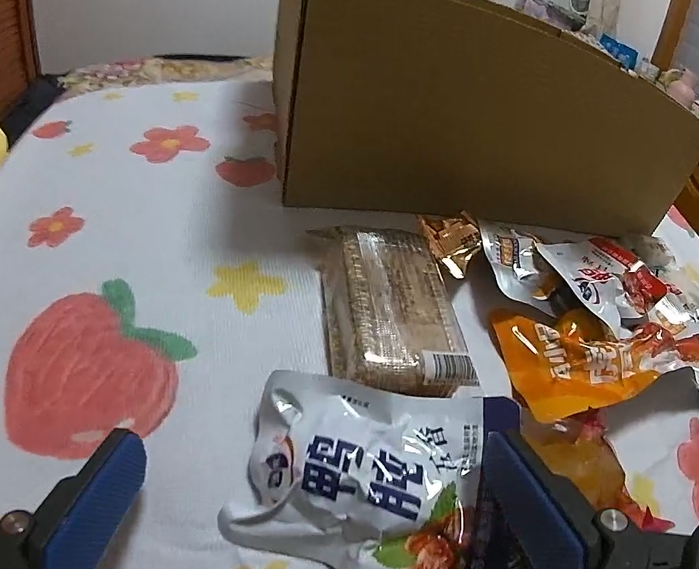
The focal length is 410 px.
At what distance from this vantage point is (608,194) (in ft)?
0.78

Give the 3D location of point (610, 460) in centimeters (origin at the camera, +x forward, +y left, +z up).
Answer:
(10.8, -8.9, -5.6)

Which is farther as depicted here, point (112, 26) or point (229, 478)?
point (112, 26)

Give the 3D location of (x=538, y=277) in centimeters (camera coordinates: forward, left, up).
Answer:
(19.2, -9.5, 0.5)

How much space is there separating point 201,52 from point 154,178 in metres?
1.93

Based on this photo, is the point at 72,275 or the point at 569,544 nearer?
the point at 569,544

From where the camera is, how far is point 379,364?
133 millimetres

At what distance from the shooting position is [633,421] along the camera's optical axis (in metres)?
0.16

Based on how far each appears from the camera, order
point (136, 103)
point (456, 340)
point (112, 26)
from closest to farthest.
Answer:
point (456, 340)
point (136, 103)
point (112, 26)

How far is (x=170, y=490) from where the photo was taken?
108 mm

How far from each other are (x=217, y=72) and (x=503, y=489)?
1.26m

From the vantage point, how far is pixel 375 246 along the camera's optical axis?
0.17 metres

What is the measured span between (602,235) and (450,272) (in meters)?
0.18

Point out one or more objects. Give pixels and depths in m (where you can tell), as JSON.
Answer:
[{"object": "tall cardboard box", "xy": [463, 105], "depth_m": 0.182}, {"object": "orange packet", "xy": [570, 366], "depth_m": 0.158}, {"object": "clear cracker pack", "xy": [390, 313]}]

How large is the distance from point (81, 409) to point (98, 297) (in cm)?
5.4

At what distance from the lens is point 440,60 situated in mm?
162

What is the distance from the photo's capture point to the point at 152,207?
7.84 inches

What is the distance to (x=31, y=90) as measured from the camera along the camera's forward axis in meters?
0.73
